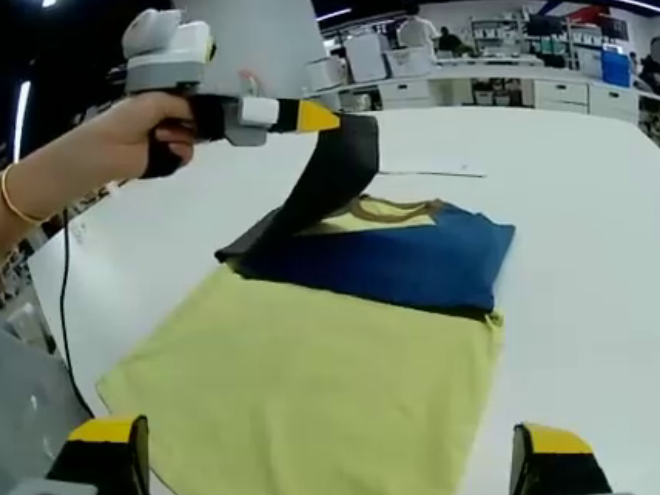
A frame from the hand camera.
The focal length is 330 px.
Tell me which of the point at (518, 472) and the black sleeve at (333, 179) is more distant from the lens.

The black sleeve at (333, 179)

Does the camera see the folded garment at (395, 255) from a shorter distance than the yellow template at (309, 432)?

No

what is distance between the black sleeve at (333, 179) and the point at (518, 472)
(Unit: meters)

0.296 meters

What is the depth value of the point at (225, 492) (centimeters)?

17.1 centimeters

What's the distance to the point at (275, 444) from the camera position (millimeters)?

199 millimeters

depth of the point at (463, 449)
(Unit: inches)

6.4 inches

